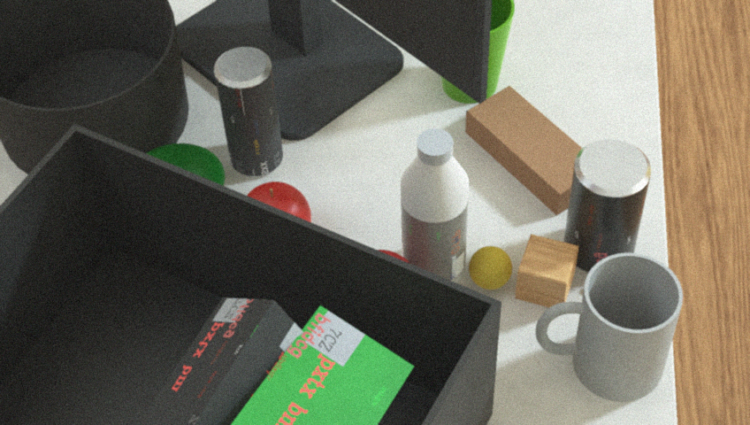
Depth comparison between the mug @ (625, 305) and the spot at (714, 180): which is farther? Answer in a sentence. As for the mug @ (625, 305) and the spot at (714, 180), the farther away is the spot at (714, 180).
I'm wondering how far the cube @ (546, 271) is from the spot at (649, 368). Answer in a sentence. From the spot at (649, 368) to the cube @ (546, 271) it is 129 millimetres.
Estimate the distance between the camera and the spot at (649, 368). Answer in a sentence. The distance from the camera to the spot at (649, 368) is 1083 millimetres.
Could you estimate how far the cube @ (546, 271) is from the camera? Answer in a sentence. Measured from the camera, the cube @ (546, 271) is 1151 millimetres away.
